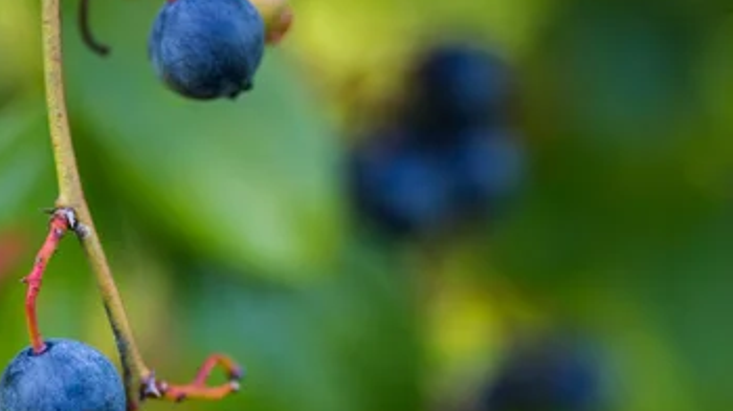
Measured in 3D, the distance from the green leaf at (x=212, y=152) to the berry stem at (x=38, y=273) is 10 cm.
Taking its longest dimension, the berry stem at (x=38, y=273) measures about 1 cm.
